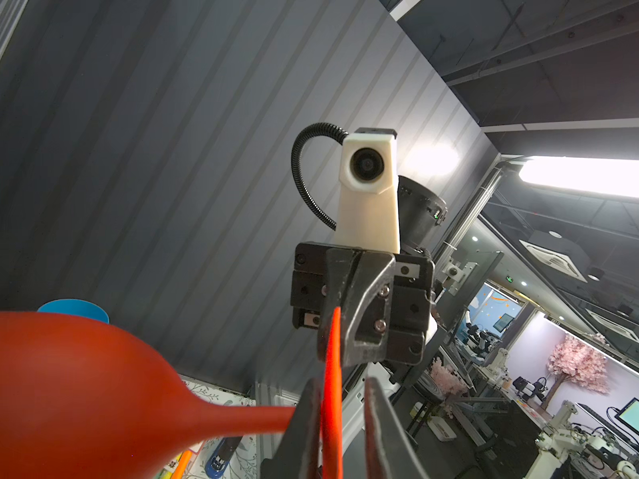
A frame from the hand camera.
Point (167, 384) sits 10.4 centimeters from the camera.
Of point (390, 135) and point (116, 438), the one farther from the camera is point (390, 135).
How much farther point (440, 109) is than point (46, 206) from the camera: 11.2 centimeters.
